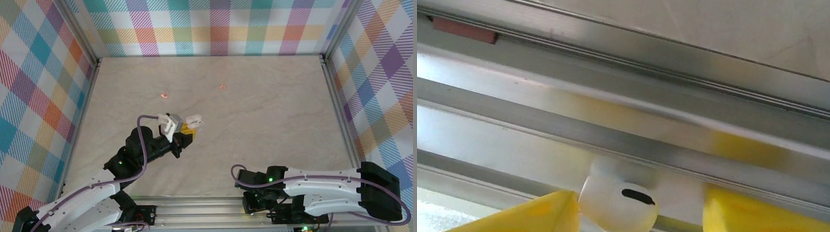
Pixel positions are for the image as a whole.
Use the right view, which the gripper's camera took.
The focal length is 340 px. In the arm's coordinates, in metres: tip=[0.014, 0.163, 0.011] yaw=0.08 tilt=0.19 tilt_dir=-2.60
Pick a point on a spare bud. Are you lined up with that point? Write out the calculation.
Spare bud: pixel (619, 210)
Spot straight below the gripper: (640, 201)
Gap right in the picture ≈ -0.005 m
Gap up in the picture ≈ -0.003 m
Picture right, in the arm's axes = (cos(yaw), sin(yaw)) = (cos(0.08), sin(0.08)) = (0.997, 0.080)
Picture up, in the arm's axes = (-sin(yaw), cos(yaw)) = (-0.080, 0.997)
Move = gap right × picture right + gap up × picture up = -0.005 × (0.997, 0.080) + (-0.003) × (-0.080, 0.997) = (-0.005, -0.003) m
New position = tip + move = (0.014, 0.163) + (-0.005, -0.003) = (0.009, 0.160) m
Distance to move = √((-0.005)² + (-0.003)²) = 0.006 m
Lined up (within 0.02 m)? 0.006 < 0.02, so yes
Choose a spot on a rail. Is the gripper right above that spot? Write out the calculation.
Rail: pixel (621, 70)
Spot straight below the gripper: (640, 201)
Gap right in the picture ≈ -0.005 m
Gap up in the picture ≈ 0.038 m
Picture right, in the arm's axes = (cos(yaw), sin(yaw)) = (cos(0.08), sin(0.08)) = (0.997, 0.080)
Picture up, in the arm's axes = (-sin(yaw), cos(yaw)) = (-0.080, 0.997)
Move = gap right × picture right + gap up × picture up = -0.005 × (0.997, 0.080) + 0.038 × (-0.080, 0.997) = (-0.008, 0.037) m
New position = tip + move = (0.014, 0.163) + (-0.008, 0.037) = (0.006, 0.200) m
Distance to move = √((-0.008)² + 0.037²) = 0.038 m
Lined up (within 0.02 m)? 0.038 ≥ 0.02, so no
